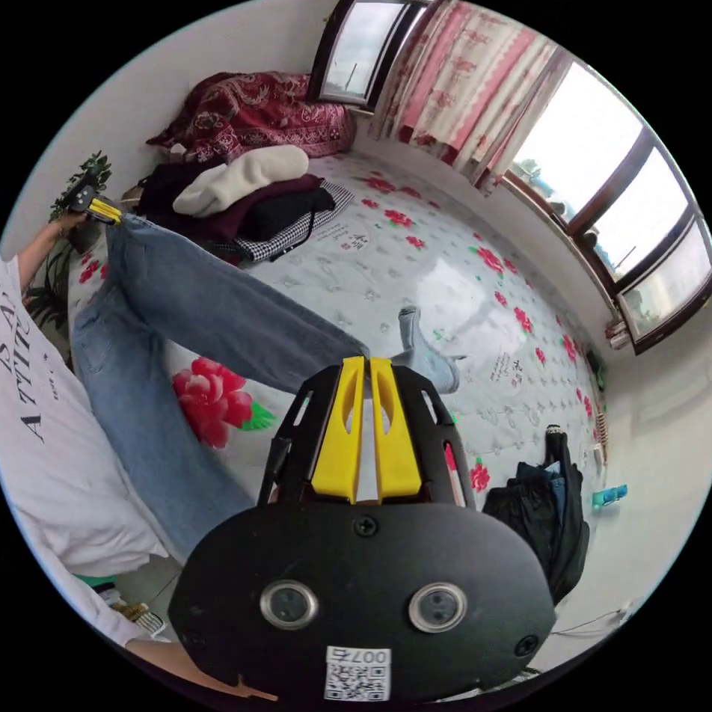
depth reading for the spot at pixel x=407, y=461	6.3cm.
distance from the spot at pixel x=507, y=226 to the spot at pixel x=263, y=442	147.1cm.
the spot at pixel x=507, y=226 camera distance	88.0cm.
the spot at pixel x=496, y=295–the spot at pixel x=329, y=180 distance	89.8cm.
